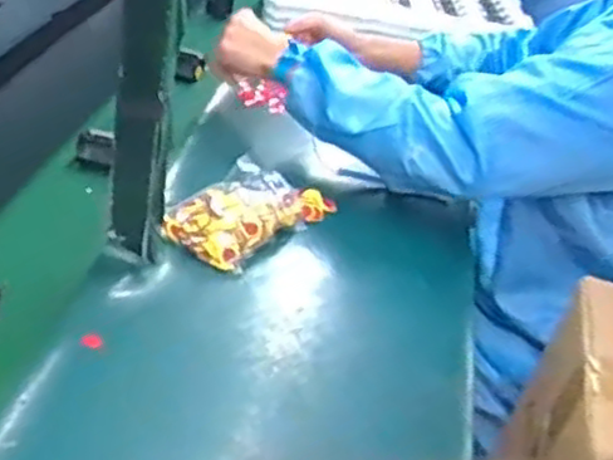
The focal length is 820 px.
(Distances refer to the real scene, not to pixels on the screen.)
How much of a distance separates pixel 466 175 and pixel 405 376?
28.5 centimetres

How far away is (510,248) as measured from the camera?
1.084 metres

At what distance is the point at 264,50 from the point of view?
1060mm

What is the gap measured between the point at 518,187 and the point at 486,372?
25.0cm

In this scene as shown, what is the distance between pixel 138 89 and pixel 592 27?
49.6 cm

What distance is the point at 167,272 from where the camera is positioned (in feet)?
2.614

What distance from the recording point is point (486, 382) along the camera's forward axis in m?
1.134

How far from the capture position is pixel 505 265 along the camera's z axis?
1.099 meters

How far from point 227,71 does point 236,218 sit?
333mm

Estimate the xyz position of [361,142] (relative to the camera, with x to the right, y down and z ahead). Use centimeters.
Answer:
(5.2, -9.8, 99.3)

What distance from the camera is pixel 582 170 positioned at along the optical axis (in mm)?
1009

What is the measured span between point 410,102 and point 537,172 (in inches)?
6.46

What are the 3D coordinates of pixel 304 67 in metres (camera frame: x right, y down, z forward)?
(-0.012, -0.191, 1.017)

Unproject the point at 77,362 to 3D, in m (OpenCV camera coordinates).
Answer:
(-0.194, 0.113, 0.669)

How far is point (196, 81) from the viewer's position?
1199 mm

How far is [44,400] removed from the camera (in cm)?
61.3

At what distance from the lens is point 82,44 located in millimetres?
1148
